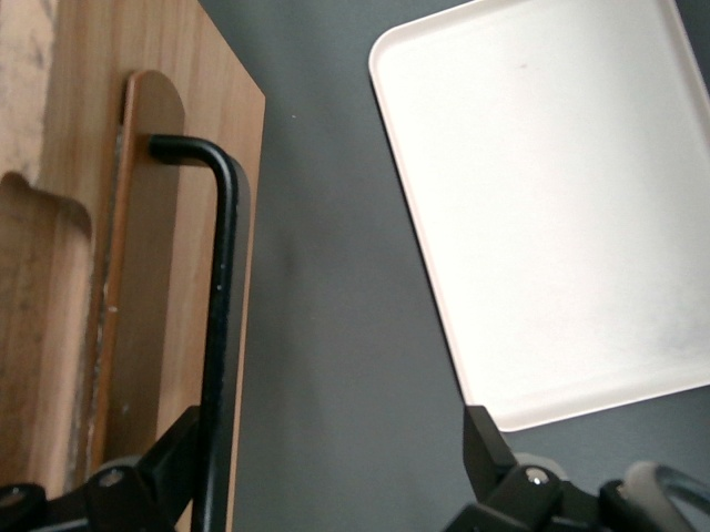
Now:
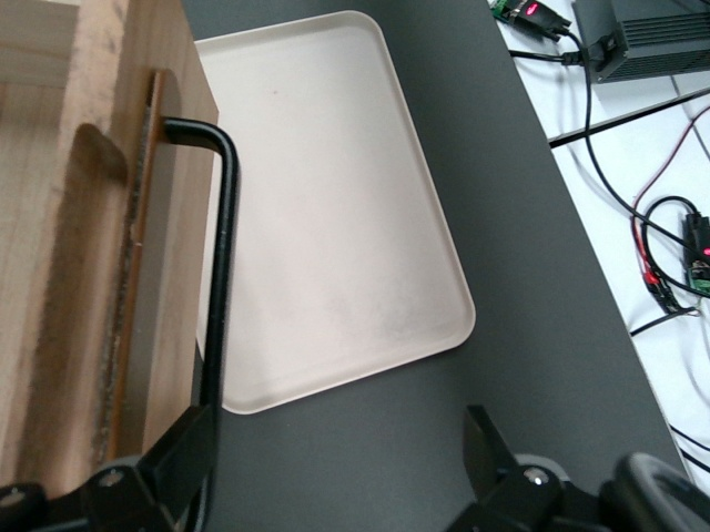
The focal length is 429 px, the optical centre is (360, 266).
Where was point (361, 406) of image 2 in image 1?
[632, 431]
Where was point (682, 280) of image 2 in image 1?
out of view
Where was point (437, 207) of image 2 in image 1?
out of view
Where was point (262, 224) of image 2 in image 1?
[514, 222]
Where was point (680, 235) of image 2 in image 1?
out of view
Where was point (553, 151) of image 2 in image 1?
out of view
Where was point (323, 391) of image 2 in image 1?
[586, 412]
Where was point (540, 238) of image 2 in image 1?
out of view
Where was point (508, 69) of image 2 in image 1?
out of view
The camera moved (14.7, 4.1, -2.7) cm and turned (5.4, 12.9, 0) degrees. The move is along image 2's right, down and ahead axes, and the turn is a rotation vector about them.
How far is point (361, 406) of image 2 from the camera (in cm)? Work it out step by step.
In image 1: (632, 431)
Lens distortion: small
Without the rotation = (632, 431) rotated by (-5.4, -12.9, 0) degrees = (519, 459)
Shift in x = 519 − 361 = 158 px
Pixels from centre = 519 − 360 = 159 px
Depth = (focal length × move right − pixels from centre × move ahead) ÷ shift = (429 × 14.7 − 159 × (-2.7)) ÷ 158 = (6306.3 − (-429.3)) ÷ 158 = 6735.6 ÷ 158 = 42.6 cm
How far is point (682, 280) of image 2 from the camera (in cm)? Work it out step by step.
In image 1: out of view, so can't triangulate
Estimated depth ≈ 47.0 cm
